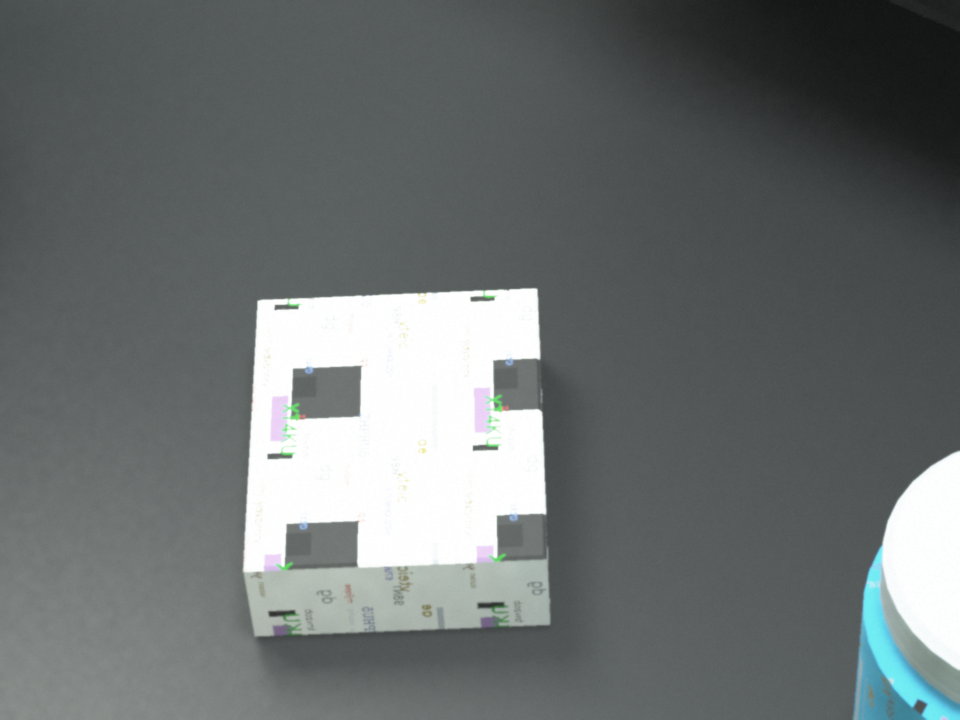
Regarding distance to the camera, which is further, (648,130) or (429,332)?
(648,130)

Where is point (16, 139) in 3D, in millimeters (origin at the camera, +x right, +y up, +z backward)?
(-136, 65, -832)

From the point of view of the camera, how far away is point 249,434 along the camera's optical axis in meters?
0.750

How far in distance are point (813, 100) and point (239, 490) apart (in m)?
0.214

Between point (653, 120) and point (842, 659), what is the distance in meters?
0.199

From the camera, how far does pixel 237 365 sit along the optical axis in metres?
0.767

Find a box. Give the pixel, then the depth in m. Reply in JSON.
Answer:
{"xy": [397, 465], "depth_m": 0.704}

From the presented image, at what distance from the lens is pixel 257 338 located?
2.415ft

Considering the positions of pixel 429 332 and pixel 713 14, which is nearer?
pixel 429 332

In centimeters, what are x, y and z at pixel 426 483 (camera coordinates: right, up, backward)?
(-1.3, -3.1, -70.0)

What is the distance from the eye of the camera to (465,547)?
0.685 metres

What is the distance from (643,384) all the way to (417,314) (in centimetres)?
6.5

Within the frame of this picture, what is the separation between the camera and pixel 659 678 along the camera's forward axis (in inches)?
27.17

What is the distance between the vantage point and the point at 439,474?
0.701m

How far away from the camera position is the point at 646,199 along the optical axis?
2.634 feet

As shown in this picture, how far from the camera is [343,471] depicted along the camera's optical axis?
0.703 m

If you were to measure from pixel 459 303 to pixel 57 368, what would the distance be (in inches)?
4.51

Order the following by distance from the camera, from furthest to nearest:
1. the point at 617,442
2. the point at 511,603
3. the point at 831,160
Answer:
1. the point at 831,160
2. the point at 617,442
3. the point at 511,603
